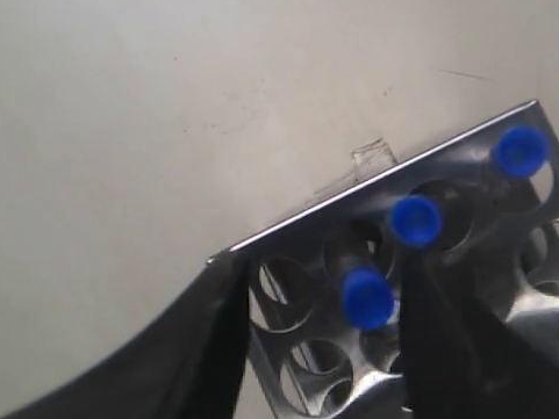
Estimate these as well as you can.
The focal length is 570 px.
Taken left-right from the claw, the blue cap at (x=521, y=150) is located 4.6 cm right.
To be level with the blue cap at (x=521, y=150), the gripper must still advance 2.5 cm.
